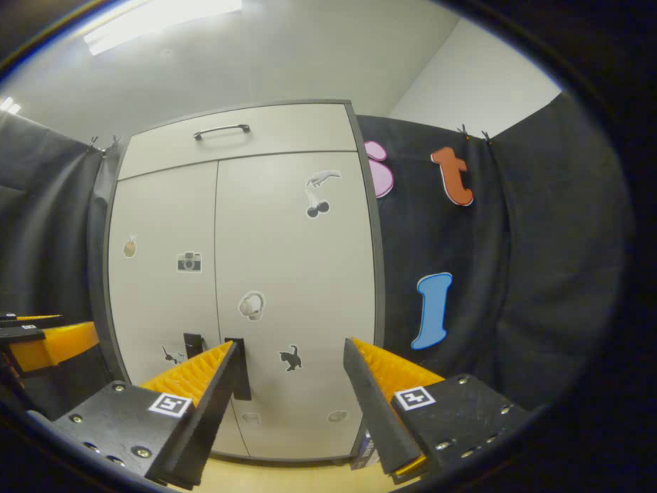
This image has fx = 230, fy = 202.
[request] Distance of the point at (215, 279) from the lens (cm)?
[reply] 29.8 cm
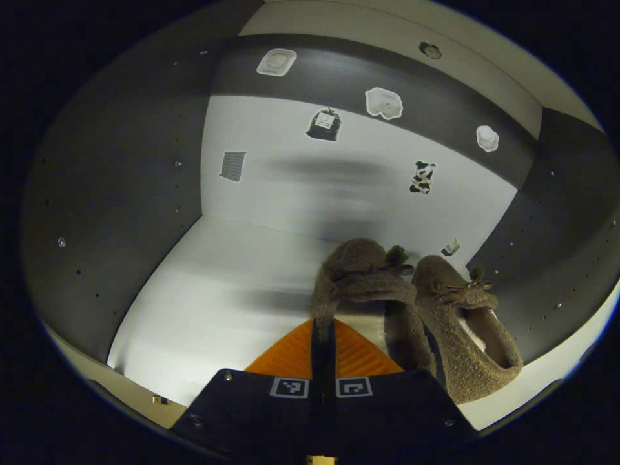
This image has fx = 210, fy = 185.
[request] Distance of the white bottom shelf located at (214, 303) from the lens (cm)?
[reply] 17.5 cm
